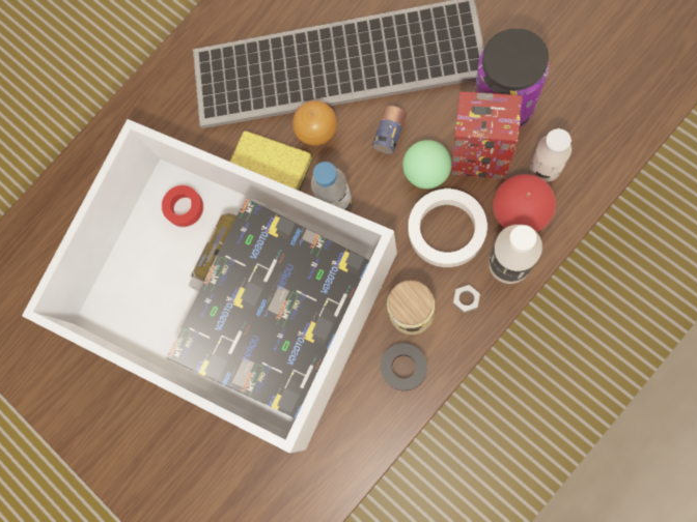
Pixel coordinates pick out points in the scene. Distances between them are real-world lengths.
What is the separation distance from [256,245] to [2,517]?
1.21 m

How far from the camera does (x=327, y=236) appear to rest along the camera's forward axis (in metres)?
1.05

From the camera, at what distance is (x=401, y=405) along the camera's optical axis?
0.99 metres

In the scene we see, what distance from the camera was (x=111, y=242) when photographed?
1071mm

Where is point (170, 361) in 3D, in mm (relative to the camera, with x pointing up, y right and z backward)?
(-144, -254, -1035)

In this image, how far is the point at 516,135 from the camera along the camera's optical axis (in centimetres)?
91.0

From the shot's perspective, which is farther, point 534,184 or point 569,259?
point 569,259

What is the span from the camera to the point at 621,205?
5.524 ft

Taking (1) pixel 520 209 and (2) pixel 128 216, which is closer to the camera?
(1) pixel 520 209

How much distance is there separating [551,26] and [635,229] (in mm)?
723

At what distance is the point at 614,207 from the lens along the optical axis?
5.526ft

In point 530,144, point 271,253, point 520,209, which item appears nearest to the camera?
point 271,253

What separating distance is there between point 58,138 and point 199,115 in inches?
36.62

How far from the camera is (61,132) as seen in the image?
1.87 meters

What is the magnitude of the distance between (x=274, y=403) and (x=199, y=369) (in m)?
0.10

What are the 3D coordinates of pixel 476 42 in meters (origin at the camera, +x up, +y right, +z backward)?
(0.318, 0.186, -1.081)

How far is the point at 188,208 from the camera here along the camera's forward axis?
108.4 centimetres
